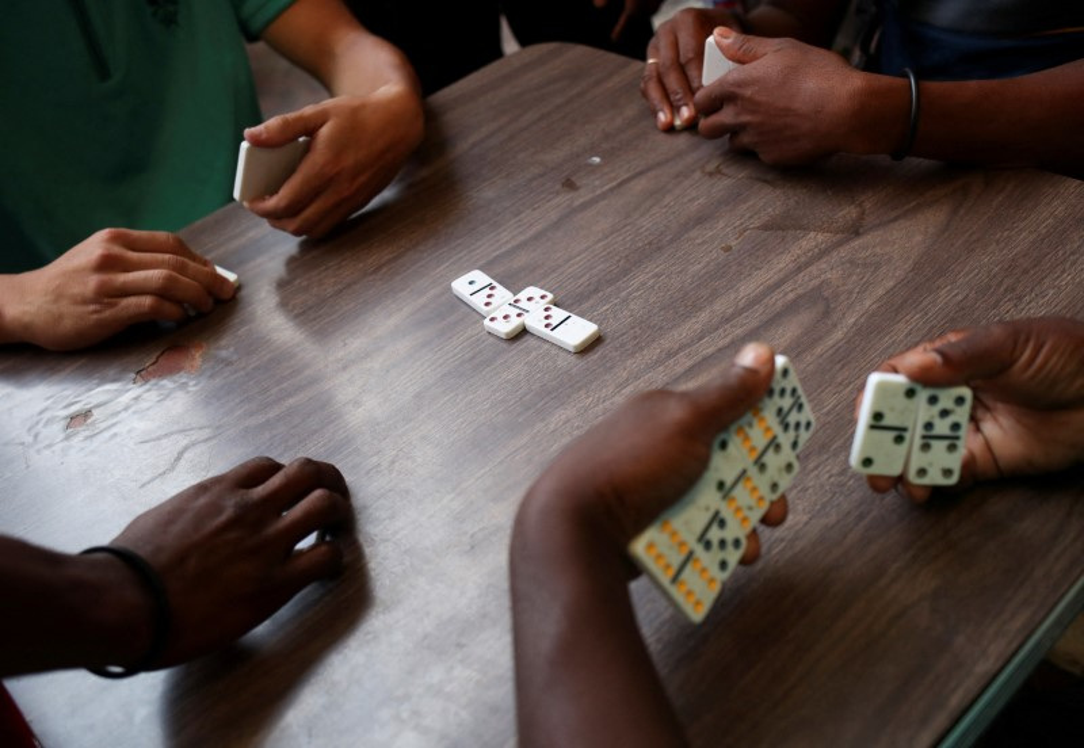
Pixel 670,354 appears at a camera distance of 80 cm.
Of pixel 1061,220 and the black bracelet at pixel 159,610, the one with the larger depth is pixel 1061,220.
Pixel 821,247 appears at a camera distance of 86 cm.
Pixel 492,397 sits 81 cm from the camera.
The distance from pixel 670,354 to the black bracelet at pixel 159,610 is 34 cm.
